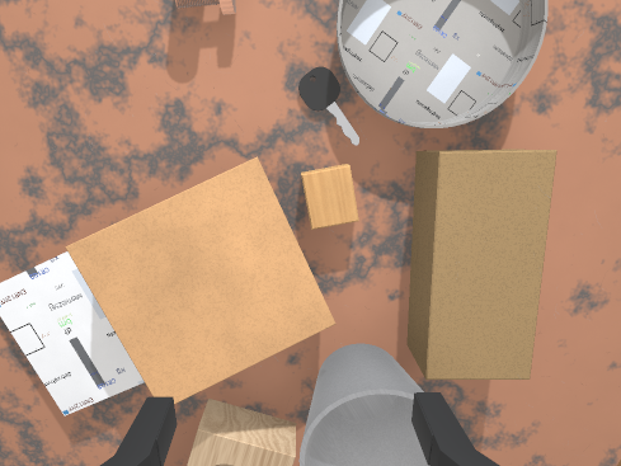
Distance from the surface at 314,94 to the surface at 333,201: 2.8 inches
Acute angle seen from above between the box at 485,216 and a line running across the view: 90 degrees
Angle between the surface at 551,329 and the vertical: 90 degrees
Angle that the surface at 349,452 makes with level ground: 79 degrees
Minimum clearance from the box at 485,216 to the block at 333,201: 1.6 inches
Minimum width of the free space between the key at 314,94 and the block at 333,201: 0.5 inches
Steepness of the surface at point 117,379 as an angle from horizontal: 0 degrees
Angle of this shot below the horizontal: 77 degrees
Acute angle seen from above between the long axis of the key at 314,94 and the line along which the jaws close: 55 degrees
